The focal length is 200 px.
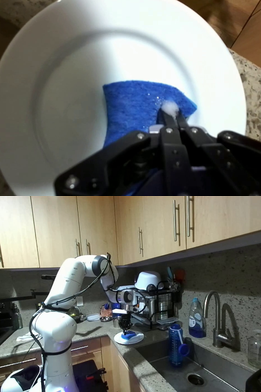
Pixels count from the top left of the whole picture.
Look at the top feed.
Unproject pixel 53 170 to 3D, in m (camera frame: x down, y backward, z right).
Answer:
(0.065, -0.183, -0.069)

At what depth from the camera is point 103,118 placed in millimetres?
189

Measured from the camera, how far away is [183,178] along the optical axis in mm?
78

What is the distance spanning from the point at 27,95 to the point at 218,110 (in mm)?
165

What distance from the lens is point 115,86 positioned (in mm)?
175

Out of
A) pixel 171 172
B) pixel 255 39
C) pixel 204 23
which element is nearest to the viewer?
pixel 171 172

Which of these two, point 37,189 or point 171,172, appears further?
point 37,189

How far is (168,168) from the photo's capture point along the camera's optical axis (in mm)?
86

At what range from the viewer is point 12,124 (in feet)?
0.573

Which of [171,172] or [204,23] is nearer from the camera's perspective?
[171,172]

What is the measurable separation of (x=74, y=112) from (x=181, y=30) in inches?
4.64

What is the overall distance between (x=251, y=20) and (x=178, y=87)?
3.102 ft

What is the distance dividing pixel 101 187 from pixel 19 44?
0.154 meters

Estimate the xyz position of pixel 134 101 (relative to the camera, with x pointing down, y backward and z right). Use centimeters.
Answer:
(0.3, -17.1, 0.3)

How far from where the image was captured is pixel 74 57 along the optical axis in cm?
17.5

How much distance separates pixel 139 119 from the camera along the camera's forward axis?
0.171m

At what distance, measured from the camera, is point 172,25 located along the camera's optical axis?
173mm
